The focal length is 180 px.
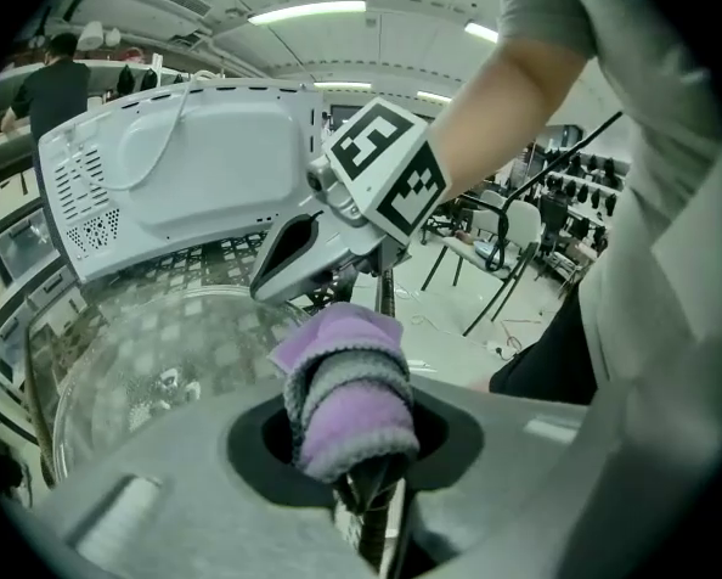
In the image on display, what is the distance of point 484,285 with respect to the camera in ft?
5.125

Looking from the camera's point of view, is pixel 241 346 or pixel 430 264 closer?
pixel 241 346

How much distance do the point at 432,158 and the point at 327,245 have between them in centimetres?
9.7

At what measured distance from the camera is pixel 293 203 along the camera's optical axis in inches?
11.31

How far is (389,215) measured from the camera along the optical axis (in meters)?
0.111

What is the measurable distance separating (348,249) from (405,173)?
67 mm

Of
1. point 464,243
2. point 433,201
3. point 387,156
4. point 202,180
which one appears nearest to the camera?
point 387,156

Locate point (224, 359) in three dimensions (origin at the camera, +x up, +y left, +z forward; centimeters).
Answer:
(-6.3, 11.9, 13.2)

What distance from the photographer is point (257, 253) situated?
287 mm

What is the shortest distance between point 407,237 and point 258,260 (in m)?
0.142

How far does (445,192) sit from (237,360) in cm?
22.2

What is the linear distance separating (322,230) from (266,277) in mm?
67

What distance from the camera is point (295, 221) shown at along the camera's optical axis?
160 millimetres

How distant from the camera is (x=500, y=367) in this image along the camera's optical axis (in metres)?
0.884

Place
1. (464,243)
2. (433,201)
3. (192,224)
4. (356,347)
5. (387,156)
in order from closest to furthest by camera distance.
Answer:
(356,347) → (387,156) → (433,201) → (192,224) → (464,243)

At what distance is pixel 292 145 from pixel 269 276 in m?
0.209

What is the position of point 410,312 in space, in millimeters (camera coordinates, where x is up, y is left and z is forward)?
(-151, -329, 1204)

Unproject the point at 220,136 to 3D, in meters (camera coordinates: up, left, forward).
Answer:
(0.190, 0.173, 0.149)

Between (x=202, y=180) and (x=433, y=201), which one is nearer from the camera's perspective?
(x=433, y=201)

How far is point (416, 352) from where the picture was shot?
0.960 metres

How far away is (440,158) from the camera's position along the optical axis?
100 millimetres

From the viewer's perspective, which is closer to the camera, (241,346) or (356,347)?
(356,347)

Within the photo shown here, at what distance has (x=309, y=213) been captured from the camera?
15.7 centimetres
